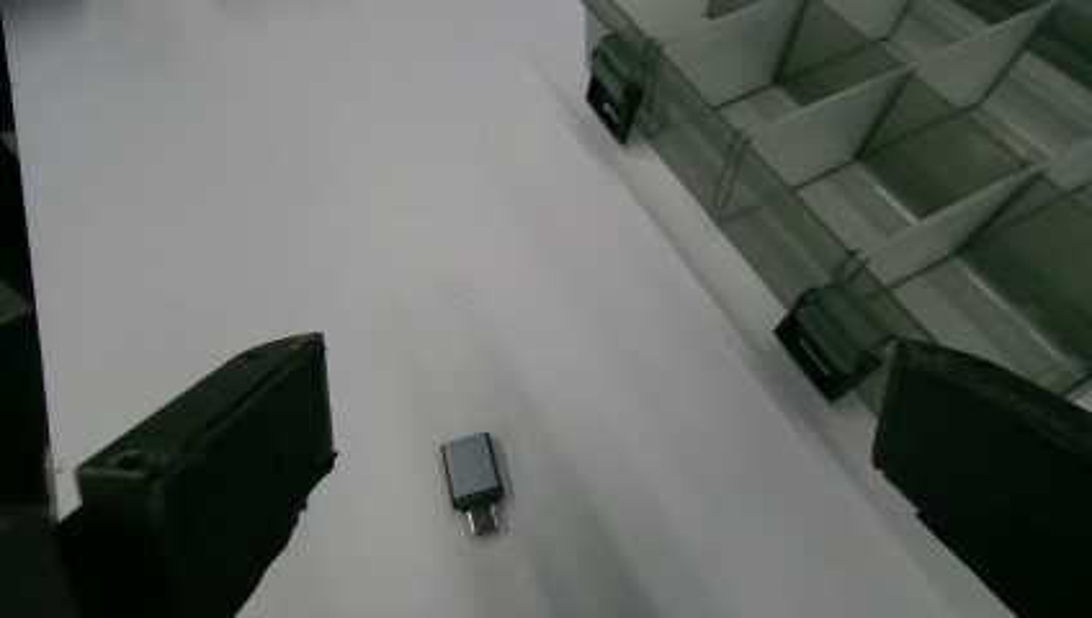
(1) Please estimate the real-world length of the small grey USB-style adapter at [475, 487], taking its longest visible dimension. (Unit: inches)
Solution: 1
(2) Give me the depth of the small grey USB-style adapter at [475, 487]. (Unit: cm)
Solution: 15
